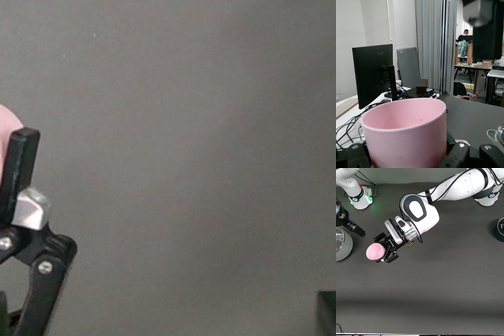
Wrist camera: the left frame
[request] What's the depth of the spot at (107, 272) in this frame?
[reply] 26.6 in.
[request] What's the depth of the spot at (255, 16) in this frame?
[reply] 22.1 in.
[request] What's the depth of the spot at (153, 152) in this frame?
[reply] 24.4 in.
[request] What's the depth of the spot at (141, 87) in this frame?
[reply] 23.4 in.
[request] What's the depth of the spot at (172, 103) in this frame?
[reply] 23.6 in.
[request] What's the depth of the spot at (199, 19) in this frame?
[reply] 22.2 in.
